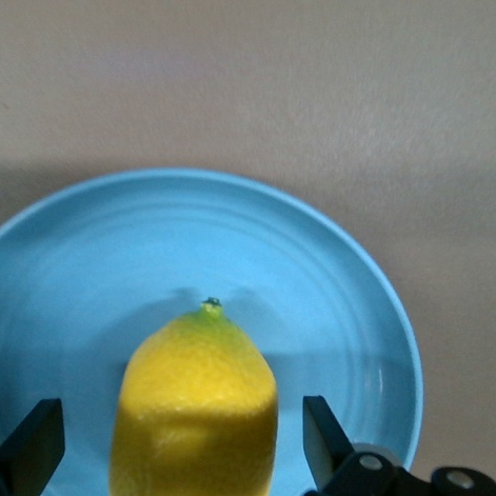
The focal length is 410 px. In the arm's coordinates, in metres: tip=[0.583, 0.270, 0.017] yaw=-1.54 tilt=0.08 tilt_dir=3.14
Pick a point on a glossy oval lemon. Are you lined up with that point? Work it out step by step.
Glossy oval lemon: pixel (196, 411)
Spot straight below the gripper: (184, 402)
Offset right in the image ≈ 0.006 m
Offset up in the image ≈ 0.014 m (measured parallel to the ground, though from here the point appears below the landing spot)
Image right, in the arm's axes = (cos(yaw), sin(yaw)) = (cos(-1.54), sin(-1.54)) = (0.031, -1.000)
Image up, in the arm's axes = (-sin(yaw), cos(yaw)) = (1.000, 0.031)
Move = offset right × image right + offset up × image up = 0.006 × (0.031, -1.000) + 0.014 × (1.000, 0.031) = (0.014, -0.006) m
New position = tip + move = (0.583, 0.270) + (0.014, -0.006) = (0.597, 0.264) m
Length of the move = √(0.014² + (-0.006)²) = 0.015 m
Lined up (within 0.02 m)? 0.015 < 0.02, so yes
